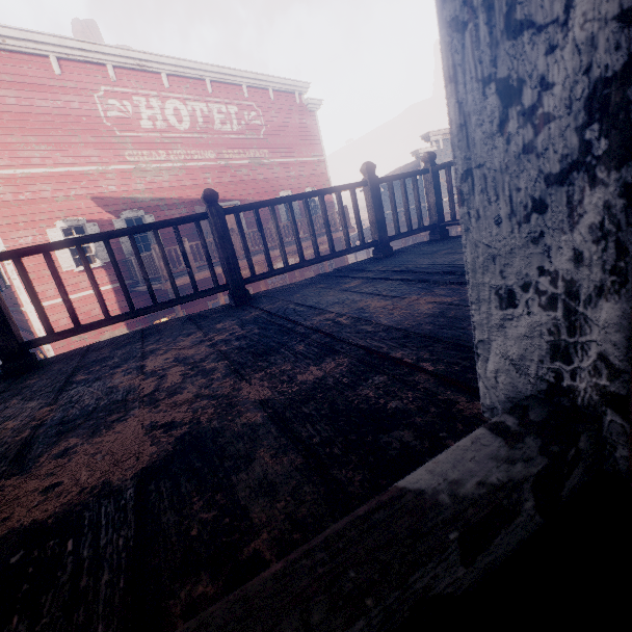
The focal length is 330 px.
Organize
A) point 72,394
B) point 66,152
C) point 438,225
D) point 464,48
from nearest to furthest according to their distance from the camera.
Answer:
1. point 464,48
2. point 72,394
3. point 438,225
4. point 66,152

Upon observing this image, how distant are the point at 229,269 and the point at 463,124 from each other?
2944mm

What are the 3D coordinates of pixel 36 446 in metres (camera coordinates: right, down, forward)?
(-1.11, 0.52, 1.31)

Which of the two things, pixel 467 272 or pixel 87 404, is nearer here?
pixel 467 272

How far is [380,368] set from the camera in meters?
1.32

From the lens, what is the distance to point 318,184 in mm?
19590

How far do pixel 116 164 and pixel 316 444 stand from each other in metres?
14.4

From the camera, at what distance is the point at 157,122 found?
42.5 feet

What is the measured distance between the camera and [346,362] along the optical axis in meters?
1.45

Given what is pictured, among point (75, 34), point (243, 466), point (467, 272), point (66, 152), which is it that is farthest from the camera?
point (75, 34)

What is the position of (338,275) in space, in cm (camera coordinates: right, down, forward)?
(24, -43, 358)

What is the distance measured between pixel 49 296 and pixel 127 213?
153 inches

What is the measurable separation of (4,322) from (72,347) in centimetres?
1035

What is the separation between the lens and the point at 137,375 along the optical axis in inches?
73.4

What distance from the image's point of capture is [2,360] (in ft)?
8.45

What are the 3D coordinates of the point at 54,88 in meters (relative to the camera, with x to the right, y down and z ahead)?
(-8.44, -7.33, 10.62)

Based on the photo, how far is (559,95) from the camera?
0.43m

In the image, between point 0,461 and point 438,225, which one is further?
point 438,225

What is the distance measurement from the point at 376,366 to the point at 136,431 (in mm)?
949

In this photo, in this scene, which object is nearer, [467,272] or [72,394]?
[467,272]

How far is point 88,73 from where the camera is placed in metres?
11.3

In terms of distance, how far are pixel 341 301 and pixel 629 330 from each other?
6.59 ft

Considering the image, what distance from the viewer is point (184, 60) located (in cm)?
1334
